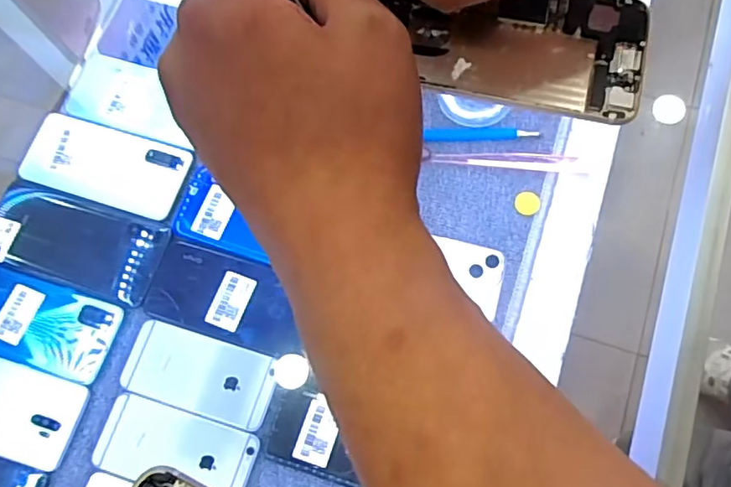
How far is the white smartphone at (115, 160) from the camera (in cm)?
54.5
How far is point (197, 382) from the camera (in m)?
0.489
